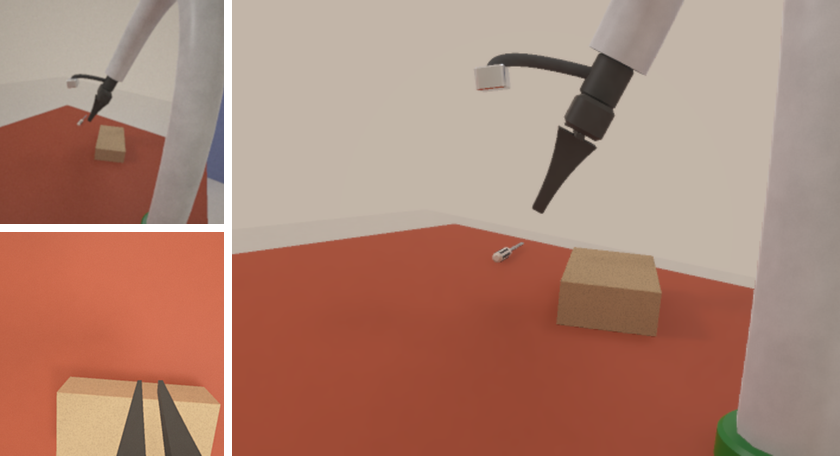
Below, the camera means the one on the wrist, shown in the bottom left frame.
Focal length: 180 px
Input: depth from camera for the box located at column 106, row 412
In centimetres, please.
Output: 19.5 cm or so.
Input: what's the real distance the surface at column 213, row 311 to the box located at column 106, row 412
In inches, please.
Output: I'd say 6.7 in.
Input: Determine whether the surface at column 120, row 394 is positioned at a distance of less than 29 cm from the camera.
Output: Yes.
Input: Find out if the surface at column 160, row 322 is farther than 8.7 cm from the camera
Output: Yes.
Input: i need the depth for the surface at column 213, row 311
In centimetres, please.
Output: 20.6 cm.
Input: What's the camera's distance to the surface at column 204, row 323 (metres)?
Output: It's roughly 0.210 m from the lens.
